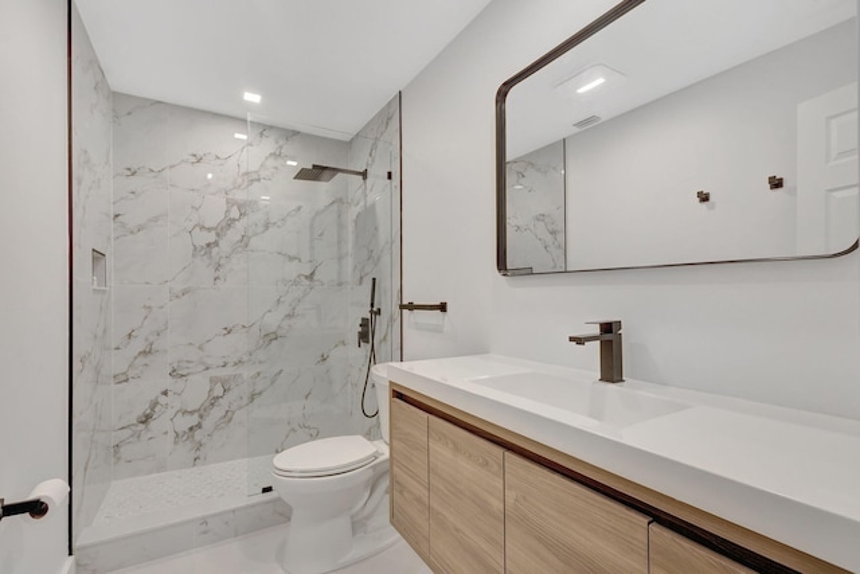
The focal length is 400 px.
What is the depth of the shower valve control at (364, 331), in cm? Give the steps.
Endpoints: (362, 316), (361, 346)
True size: about 19.4 cm
Size in the image = sqrt((362 - 361)^2 + (346 - 316)^2) = 30 px
Depth = focal length * true size / size in the image = 400 * 19.4 / 30 = 258.7 cm
